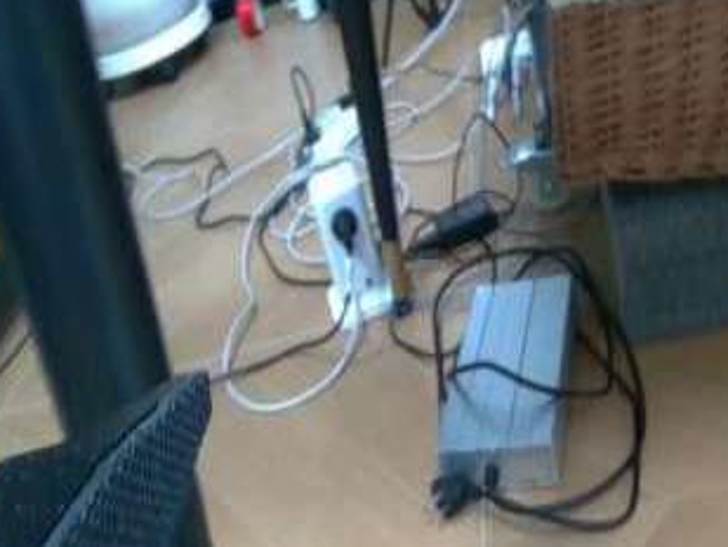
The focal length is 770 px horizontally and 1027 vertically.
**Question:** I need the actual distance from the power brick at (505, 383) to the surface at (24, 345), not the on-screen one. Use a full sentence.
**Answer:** The estimated distance from the surface at (24, 345) to the power brick at (505, 383) is 95.1 centimetres.

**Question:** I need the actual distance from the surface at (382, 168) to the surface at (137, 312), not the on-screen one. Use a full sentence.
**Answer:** The estimated distance from the surface at (137, 312) to the surface at (382, 168) is 74.0 centimetres.

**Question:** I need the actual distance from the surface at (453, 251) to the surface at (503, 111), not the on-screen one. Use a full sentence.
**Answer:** The estimated distance from the surface at (503, 111) to the surface at (453, 251) is 37.6 centimetres.

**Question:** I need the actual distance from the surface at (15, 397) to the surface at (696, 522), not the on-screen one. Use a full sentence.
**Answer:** The estimated distance from the surface at (696, 522) to the surface at (15, 397) is 108.3 centimetres.

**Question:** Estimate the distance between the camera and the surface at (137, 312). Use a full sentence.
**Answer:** Measured from the camera, the surface at (137, 312) is 30.7 centimetres away.

